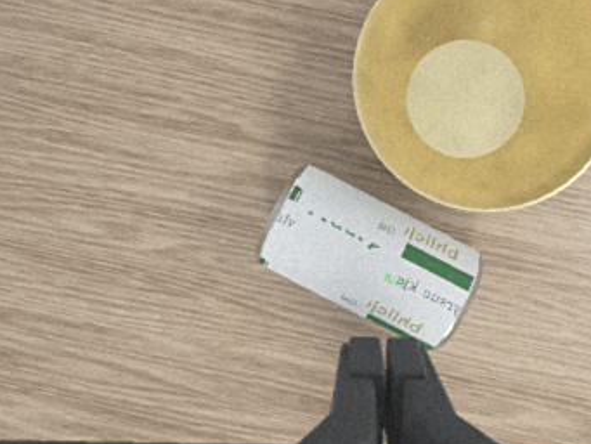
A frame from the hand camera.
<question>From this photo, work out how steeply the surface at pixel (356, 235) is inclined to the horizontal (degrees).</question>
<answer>16°</answer>
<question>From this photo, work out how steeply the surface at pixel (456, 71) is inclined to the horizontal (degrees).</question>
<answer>0°</answer>
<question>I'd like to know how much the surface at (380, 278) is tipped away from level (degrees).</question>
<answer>11°</answer>
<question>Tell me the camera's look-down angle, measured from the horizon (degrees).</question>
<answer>86°</answer>
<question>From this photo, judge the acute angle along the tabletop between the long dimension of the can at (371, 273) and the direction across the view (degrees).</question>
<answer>27°</answer>
